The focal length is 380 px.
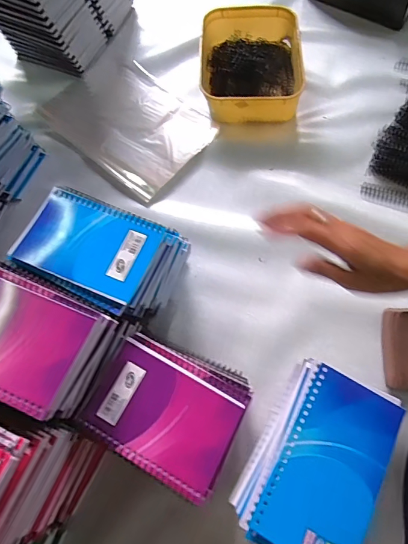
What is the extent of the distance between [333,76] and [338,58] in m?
0.04

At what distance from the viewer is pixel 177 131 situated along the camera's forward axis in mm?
587

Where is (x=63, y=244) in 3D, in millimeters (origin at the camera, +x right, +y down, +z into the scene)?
(-138, -33, 409)

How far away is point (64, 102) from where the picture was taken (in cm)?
64.4

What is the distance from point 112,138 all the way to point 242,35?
0.29 metres

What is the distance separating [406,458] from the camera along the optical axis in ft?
1.42

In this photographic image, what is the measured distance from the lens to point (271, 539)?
1.030ft

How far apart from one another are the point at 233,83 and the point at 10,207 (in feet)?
1.29

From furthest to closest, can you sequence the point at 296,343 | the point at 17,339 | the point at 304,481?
the point at 296,343
the point at 17,339
the point at 304,481

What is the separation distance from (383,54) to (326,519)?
667 millimetres

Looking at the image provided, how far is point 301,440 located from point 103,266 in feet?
0.78

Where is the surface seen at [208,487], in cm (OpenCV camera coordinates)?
(0.8, 17.6, 35.8)

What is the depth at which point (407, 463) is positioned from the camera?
16.99 inches

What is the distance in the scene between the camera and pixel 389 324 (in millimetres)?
449

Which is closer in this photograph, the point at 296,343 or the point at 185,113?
the point at 296,343

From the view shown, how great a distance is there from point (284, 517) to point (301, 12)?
0.78 meters

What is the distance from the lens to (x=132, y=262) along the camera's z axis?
39.6 centimetres

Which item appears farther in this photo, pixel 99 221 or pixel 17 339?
pixel 99 221

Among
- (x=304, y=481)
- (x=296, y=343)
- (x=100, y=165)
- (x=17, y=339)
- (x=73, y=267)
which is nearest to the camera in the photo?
(x=304, y=481)

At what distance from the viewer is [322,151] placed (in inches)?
21.53

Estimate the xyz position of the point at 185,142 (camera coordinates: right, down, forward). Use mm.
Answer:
(-29, -207, 580)

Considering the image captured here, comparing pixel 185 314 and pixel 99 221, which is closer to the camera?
pixel 99 221

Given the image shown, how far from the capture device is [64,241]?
1.343 ft
